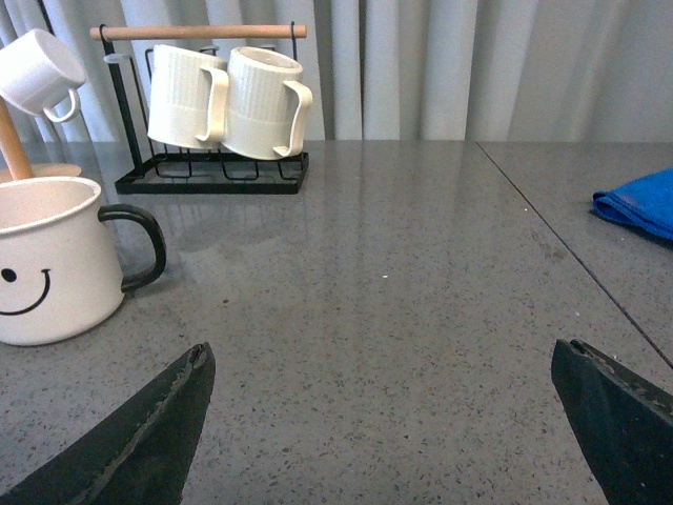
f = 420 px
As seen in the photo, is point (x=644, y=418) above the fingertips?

No.

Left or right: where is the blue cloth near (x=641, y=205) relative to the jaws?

To reach the blue cloth near (x=641, y=205), the hand has to go right.

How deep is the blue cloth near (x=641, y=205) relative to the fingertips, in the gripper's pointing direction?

The approach-axis offset between the TCP and the blue cloth near (x=641, y=205) is 293 millimeters.

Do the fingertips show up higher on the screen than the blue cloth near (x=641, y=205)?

No.

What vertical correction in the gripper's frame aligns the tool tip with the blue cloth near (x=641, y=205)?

For the arm to point straight at the blue cloth near (x=641, y=205), its up/down shift in the gripper frame is 85 millimeters down.

